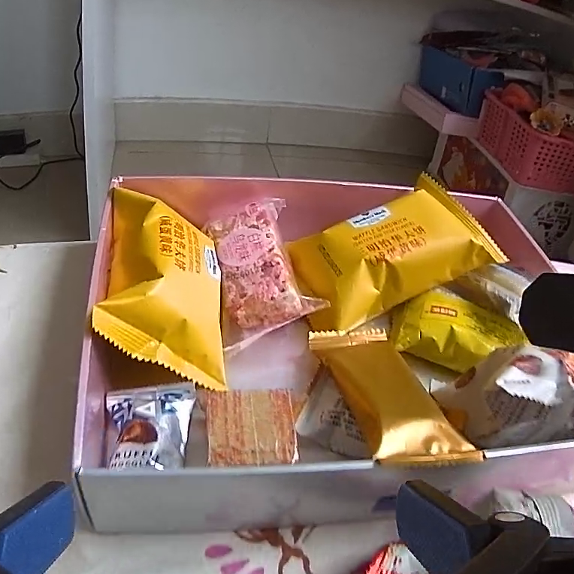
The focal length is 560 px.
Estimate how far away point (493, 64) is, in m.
0.84
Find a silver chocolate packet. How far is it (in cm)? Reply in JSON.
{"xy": [149, 429], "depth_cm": 21.8}
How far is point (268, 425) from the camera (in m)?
0.22
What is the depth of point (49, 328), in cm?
27.8
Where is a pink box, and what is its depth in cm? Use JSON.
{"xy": [225, 496], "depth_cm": 19.2}
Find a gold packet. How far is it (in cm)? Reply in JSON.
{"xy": [390, 407], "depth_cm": 21.2}
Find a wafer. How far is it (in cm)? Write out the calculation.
Pixel: (252, 425)
Edges: (205, 428), (294, 428)
Size in pixels = 294 - 205 = 89 px
Real size: about 3.6 cm
Depth = focal length * real size / size in pixels = 560 * 3.6 / 89 = 22.7 cm
